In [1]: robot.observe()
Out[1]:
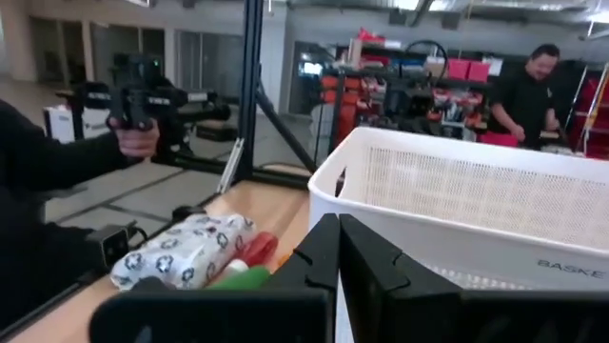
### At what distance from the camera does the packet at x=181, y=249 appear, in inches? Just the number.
15.6

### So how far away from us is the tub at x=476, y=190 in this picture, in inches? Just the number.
15.6

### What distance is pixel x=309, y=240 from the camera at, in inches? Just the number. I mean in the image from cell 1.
3.2

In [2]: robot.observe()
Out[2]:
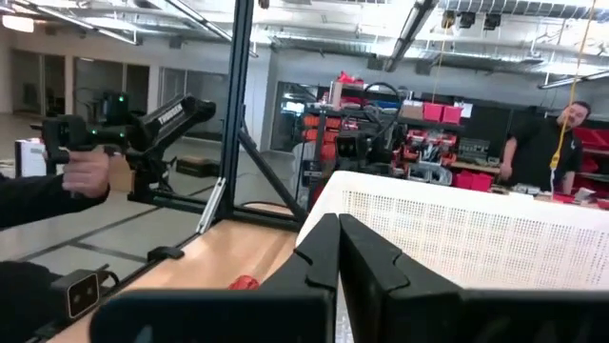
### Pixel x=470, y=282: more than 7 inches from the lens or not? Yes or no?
yes

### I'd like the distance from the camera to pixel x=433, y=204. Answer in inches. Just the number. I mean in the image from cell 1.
16.2

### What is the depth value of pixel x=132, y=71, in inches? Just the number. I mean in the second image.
190.4

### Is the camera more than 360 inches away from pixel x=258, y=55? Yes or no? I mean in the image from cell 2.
no

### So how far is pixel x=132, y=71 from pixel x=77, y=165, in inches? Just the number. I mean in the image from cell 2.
197.6

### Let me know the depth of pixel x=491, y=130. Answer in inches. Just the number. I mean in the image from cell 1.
91.8

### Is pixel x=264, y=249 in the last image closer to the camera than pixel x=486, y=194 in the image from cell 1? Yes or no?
no

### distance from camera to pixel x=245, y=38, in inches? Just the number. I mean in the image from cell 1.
28.0

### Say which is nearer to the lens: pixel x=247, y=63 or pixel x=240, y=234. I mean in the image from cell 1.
pixel x=240, y=234

